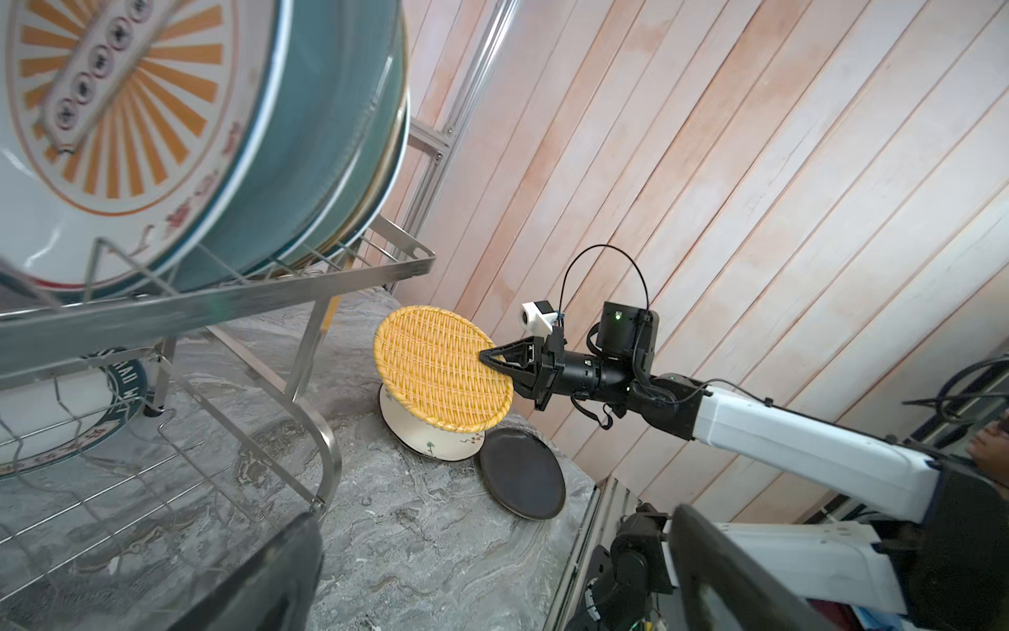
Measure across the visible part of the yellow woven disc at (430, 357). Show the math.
True span ≈ 17.3 cm
Opposite edges: (385, 318), (501, 419)
Apparent span = √((501 − 385)² + (419 − 318)²) = 154 px
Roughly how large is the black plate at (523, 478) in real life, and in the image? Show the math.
True span ≈ 16.3 cm
Opposite edges: (507, 427), (537, 519)
Apparent span = √((537 − 507)² + (519 − 427)²) = 97 px
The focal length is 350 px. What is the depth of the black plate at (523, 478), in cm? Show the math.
Distance from the camera = focal length × true span ÷ apparent span = 350 × 16.3 ÷ 97 = 58.8 cm
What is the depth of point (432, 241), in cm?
94.1
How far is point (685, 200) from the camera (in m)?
0.69
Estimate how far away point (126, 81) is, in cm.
14.6
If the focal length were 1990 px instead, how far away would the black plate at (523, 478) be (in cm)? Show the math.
Distance from the camera = focal length × true span ÷ apparent span = 1990 × 16.3 ÷ 97 = 334.4 cm
